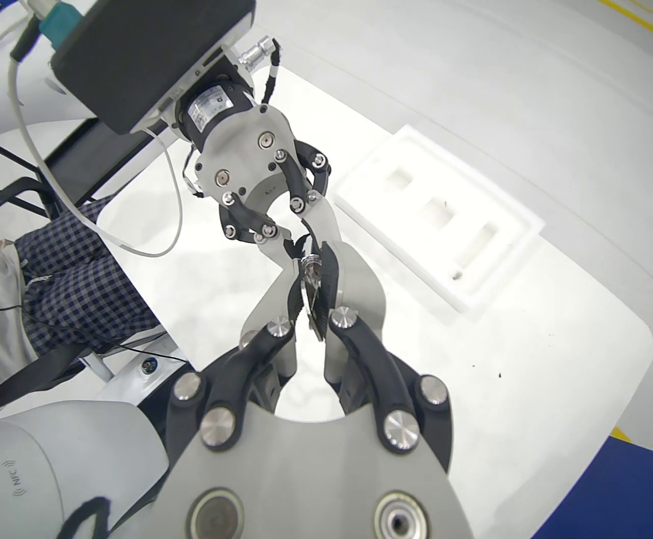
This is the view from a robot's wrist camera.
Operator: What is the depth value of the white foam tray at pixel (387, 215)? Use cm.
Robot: Roughly 43 centimetres from the viewpoint.
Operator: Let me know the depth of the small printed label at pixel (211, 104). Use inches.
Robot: Roughly 6 inches from the viewpoint.
